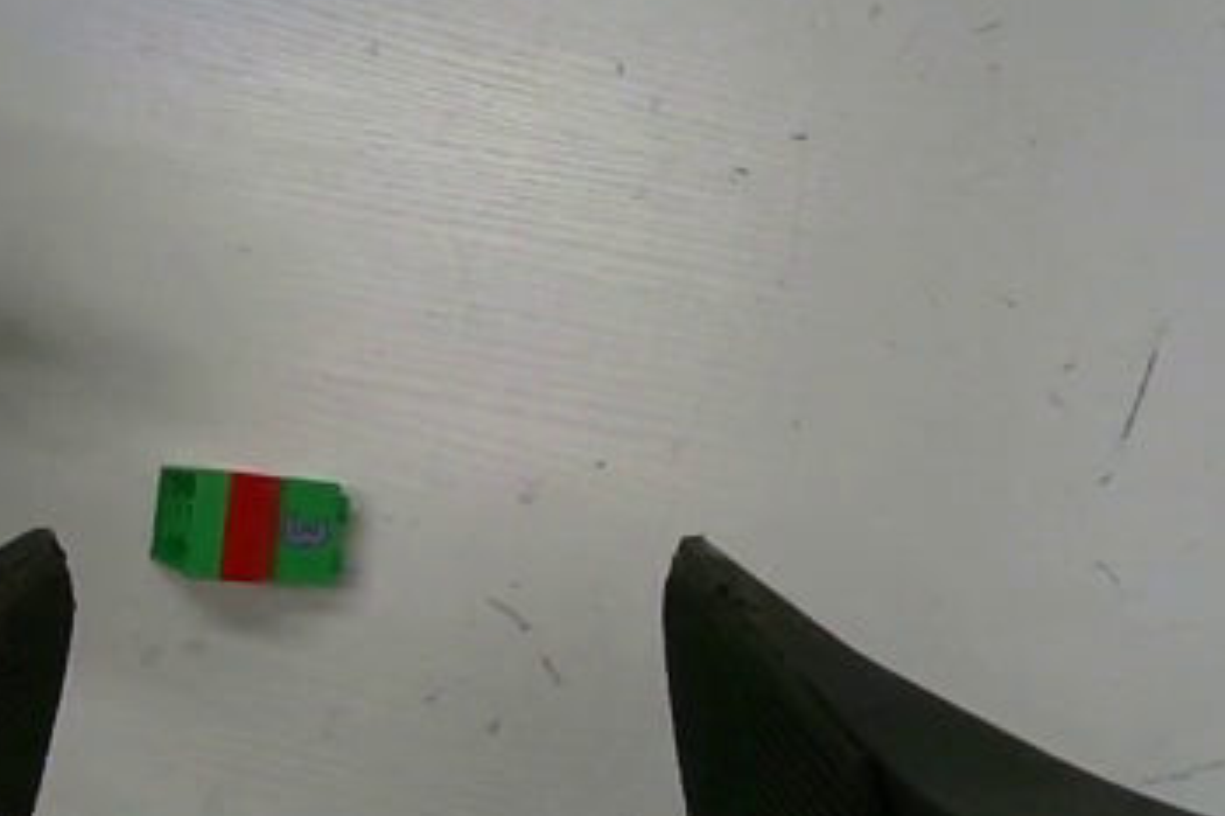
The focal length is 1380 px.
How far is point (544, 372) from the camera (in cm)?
44.7
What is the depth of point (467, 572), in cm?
44.4
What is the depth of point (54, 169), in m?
0.467
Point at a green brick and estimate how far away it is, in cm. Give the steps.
Location: (316, 513)
Edge pixels: (308, 582), (317, 481)
Span in the image = sqrt((317 - 308)^2 + (582 - 481)^2) = 101 px
Real span: about 3.1 cm
Distance = focal length * real span / span in the image = 1380 * 3.1 / 101 = 42.4 cm
